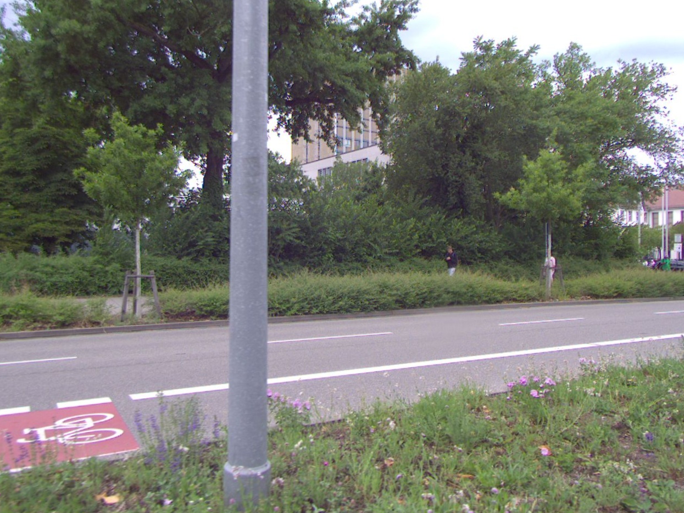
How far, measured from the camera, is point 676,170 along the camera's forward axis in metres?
39.6

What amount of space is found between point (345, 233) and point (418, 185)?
789cm

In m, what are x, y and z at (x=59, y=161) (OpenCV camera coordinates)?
(-14.36, -4.66, 26.56)

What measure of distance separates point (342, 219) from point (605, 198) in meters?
17.5

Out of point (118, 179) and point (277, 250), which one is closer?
point (118, 179)

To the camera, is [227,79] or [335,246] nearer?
[227,79]

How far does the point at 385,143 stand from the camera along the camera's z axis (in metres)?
27.3

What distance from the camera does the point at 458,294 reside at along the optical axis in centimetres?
1646

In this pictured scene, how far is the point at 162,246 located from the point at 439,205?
14.1 meters

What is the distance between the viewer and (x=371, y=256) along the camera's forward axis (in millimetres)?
22876

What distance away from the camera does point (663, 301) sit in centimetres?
1824

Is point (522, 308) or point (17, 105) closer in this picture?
point (522, 308)

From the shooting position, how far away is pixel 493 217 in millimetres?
32470

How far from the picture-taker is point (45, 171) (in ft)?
82.1

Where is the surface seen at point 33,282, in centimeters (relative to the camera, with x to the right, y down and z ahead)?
(-950, 76, 1611)

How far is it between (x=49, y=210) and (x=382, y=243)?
51.0ft

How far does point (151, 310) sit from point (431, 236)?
1543 cm

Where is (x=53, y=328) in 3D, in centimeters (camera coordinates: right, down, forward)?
(-583, 140, 1063)

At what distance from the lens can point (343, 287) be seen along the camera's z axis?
14.4 metres

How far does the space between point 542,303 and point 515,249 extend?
506 inches

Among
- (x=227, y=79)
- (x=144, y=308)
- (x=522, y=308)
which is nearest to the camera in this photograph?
(x=227, y=79)

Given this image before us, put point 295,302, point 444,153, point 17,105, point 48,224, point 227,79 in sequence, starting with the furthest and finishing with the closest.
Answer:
point 444,153 > point 48,224 > point 17,105 > point 295,302 > point 227,79

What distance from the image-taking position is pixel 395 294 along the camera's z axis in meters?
15.2
